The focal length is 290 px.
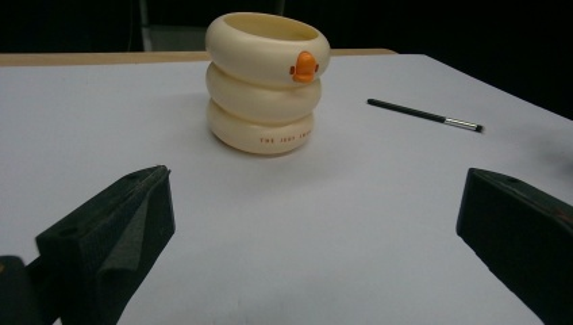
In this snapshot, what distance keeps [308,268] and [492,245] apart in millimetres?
118

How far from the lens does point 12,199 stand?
0.180 metres

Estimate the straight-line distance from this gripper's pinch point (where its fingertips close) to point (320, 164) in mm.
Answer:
156

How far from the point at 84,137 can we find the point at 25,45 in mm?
1627

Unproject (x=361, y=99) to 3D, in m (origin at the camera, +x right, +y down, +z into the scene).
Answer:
(0.103, -0.088, 0.405)

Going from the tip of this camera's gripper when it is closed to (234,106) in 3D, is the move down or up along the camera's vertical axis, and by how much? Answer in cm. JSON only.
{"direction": "up", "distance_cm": 5.2}

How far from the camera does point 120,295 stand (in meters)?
0.064

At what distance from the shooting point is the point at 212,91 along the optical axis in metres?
0.240

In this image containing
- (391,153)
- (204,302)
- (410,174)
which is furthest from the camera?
(391,153)

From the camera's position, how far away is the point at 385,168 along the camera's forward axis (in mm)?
281

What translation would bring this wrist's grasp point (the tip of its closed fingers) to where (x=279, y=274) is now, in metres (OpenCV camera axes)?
(-0.014, 0.058, 0.059)

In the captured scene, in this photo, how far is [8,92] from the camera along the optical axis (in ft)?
0.896

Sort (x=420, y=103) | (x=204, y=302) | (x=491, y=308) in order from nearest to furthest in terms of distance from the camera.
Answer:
(x=204, y=302) → (x=491, y=308) → (x=420, y=103)

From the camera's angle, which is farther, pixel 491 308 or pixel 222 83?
pixel 222 83

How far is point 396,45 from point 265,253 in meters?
1.573

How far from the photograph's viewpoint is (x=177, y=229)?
7.27 inches

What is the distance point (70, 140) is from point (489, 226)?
27.9 cm

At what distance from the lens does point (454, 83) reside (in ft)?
1.773

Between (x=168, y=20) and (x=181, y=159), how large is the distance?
1.618 m

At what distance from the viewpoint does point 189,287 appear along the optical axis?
0.157 metres

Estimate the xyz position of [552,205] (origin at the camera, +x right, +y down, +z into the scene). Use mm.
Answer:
(60, 9, 65)

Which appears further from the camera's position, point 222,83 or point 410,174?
point 410,174

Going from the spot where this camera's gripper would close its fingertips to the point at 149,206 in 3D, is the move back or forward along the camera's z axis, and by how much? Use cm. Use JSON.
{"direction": "back", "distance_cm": 3.9}

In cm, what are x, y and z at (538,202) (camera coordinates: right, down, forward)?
(5.8, 0.9, 6.7)

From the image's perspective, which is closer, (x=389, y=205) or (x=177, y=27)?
(x=389, y=205)

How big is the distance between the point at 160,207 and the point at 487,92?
61.0cm

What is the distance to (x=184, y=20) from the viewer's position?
1.595m
